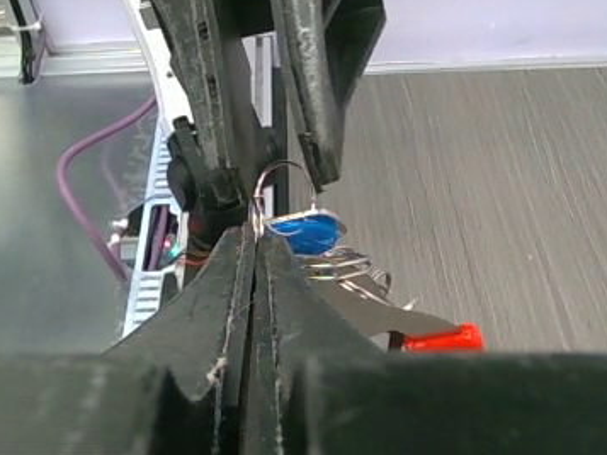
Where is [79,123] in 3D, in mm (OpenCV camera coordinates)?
(-253, -118, 731)

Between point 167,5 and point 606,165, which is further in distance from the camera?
point 606,165

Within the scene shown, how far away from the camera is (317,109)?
15.0cm

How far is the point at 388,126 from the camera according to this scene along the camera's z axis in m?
0.72

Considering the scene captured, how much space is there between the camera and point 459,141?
70.2 cm

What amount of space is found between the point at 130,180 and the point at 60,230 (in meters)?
0.09

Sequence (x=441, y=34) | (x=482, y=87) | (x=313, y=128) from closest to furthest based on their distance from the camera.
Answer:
(x=313, y=128) < (x=482, y=87) < (x=441, y=34)

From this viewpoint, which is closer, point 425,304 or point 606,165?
point 425,304

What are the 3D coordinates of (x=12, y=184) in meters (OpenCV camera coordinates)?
(-0.302, -0.045, 0.674)

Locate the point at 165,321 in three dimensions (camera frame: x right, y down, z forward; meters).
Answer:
(-0.019, 0.013, 0.093)

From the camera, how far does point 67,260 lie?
2.007ft

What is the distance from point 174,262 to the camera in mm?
609

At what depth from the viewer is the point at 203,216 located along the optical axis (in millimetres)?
546

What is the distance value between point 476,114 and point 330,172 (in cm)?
61.3

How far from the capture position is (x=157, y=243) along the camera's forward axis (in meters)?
0.62

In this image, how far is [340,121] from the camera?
6.67 inches

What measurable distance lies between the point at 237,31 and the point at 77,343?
17.35 inches

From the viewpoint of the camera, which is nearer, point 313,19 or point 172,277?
point 313,19

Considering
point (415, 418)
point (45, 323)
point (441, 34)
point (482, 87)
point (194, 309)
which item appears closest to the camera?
point (415, 418)

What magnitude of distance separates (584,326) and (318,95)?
1.592 feet

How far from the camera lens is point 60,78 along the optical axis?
0.78m

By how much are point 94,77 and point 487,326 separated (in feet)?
1.73

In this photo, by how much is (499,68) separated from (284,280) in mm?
732
